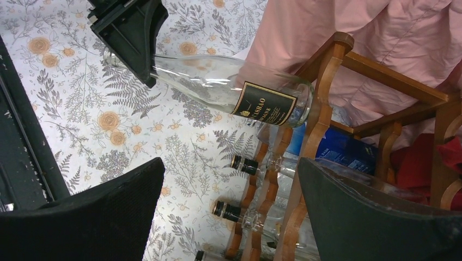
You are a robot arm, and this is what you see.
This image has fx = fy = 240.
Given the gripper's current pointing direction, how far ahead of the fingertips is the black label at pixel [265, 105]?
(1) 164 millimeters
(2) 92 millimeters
(1)
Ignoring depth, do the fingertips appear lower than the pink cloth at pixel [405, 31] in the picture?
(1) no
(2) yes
(2)
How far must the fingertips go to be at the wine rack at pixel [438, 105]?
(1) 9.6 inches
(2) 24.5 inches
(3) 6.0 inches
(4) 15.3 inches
(4)
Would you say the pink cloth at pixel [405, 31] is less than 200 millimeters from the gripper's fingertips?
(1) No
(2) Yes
(1)
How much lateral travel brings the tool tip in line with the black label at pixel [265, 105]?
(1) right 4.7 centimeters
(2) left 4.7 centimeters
(1)
